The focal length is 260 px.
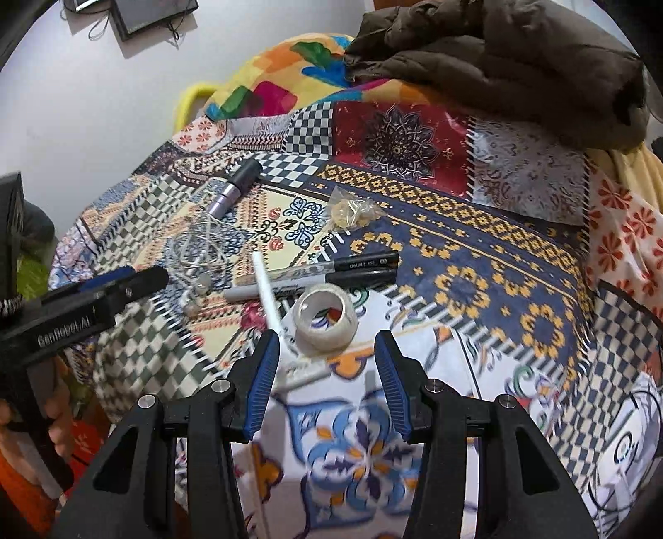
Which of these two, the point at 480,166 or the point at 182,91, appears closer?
the point at 480,166

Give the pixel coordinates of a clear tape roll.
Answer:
[325,319]

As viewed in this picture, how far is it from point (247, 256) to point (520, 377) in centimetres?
23.5

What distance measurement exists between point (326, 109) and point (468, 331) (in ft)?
1.174

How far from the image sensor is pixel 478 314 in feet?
0.488

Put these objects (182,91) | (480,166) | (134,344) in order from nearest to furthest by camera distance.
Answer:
1. (134,344)
2. (480,166)
3. (182,91)

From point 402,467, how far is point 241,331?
0.471 feet

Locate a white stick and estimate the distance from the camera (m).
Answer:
(269, 299), 0.167 m

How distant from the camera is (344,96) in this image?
30.9cm

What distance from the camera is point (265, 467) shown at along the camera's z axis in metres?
0.123

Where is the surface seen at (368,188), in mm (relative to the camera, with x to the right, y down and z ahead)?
(44, -84, 238)

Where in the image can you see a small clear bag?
(352,212)

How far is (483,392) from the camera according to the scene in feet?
0.396

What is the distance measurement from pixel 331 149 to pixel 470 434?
39.0 cm

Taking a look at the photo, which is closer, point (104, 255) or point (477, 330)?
point (477, 330)

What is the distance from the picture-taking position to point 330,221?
0.729 feet

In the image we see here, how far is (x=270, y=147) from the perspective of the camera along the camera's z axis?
436 mm

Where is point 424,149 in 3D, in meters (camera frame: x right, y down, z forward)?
(0.129, -0.159, 0.279)

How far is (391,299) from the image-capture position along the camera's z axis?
0.557 ft

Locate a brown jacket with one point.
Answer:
(497, 62)

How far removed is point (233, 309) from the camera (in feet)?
0.633
